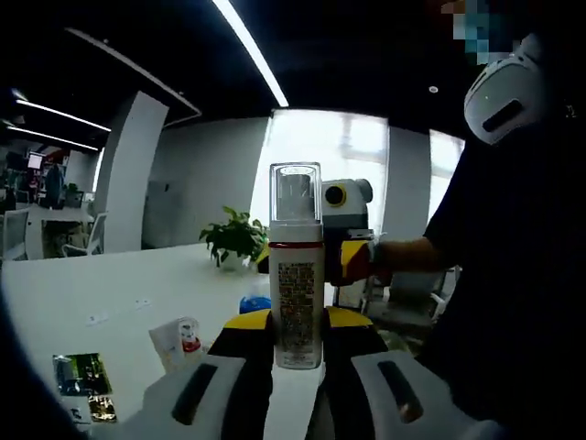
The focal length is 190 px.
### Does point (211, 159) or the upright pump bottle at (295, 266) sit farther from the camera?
I think point (211, 159).

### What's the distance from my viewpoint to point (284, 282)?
Approximately 0.09 metres.

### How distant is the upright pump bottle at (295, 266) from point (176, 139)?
They're about 4.08 metres apart.

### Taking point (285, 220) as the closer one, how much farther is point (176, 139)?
About 2.93 metres further away.

